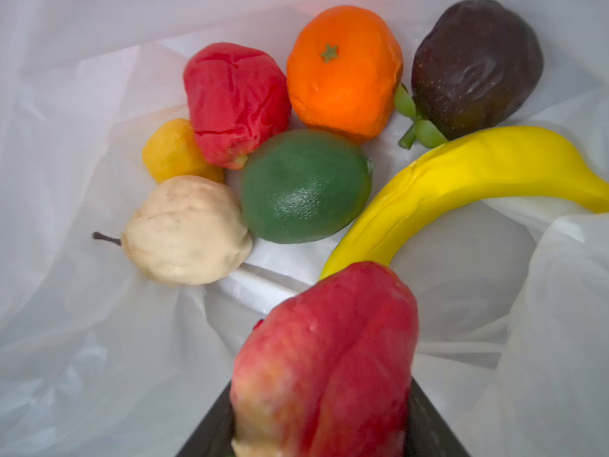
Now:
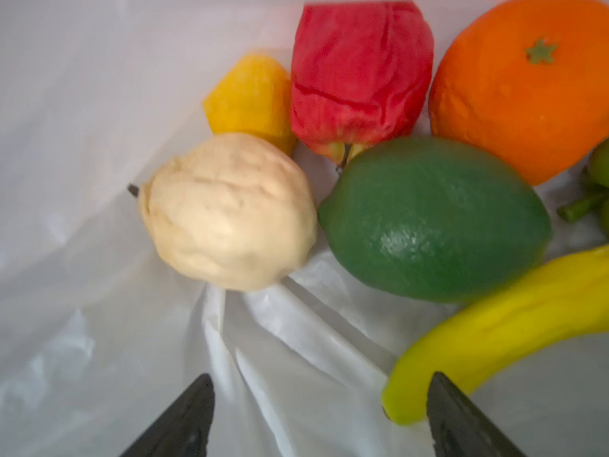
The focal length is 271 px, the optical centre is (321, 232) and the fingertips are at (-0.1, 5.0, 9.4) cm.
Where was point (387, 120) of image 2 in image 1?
[253, 133]
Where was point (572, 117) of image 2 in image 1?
[359, 86]
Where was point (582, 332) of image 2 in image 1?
[419, 218]
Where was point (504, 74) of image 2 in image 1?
[312, 75]
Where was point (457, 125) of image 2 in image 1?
[304, 116]
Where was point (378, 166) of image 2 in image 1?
[250, 166]
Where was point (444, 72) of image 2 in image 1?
[288, 84]
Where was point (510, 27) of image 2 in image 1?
[309, 43]
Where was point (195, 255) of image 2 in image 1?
[163, 266]
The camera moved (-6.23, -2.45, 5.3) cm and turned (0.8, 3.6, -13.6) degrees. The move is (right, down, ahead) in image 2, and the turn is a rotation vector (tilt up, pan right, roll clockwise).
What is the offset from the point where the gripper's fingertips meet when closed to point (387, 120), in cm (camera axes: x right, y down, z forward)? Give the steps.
In image 1: (253, 133)
Lens distortion: small
Without the rotation = (253, 133) rotated by (-0.8, -3.6, 13.6) degrees = (260, 120)
Shift in x = 260 - 387 = -127 px
Pixels from centre = 260 - 321 = -61 px
Depth = (focal length * move right - pixels from centre * move ahead) / shift = (271 * (-6.23) - (-61) * 5.3) / (-127) = (-1688.33 - (-323.3)) / (-127) = -1365.03 / (-127) = 10.7 cm
Right of the camera ~ 2.6 cm
Down from the camera ~ -4.2 cm
From the fingertips = (right, down, depth) - fingertips = (2.6, -4.2, 10.7) - (-0.1, 5.0, 9.4) = (2.7, -9.2, 1.3) cm
Is that point where the fingertips would close? no
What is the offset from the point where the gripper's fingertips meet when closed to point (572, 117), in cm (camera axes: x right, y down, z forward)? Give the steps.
In image 1: (359, 86)
Lens distortion: small
Without the rotation = (359, 86) rotated by (-0.8, -3.6, 13.6) degrees = (374, 103)
Shift in x = 374 - 572 = -198 px
Pixels from centre = 374 - 321 = 53 px
Depth = (focal length * move right - pixels from centre * move ahead) / shift = (271 * (-6.23) - 53 * 5.3) / (-198) = (-1688.33 - 280.9) / (-198) = -1969.23 / (-198) = 9.9 cm
Right of the camera ~ 9.3 cm
Down from the camera ~ -4.0 cm
From the fingertips = (right, down, depth) - fingertips = (9.3, -4.0, 9.9) - (-0.1, 5.0, 9.4) = (9.4, -9.0, 0.5) cm
Is that point where the fingertips would close? no
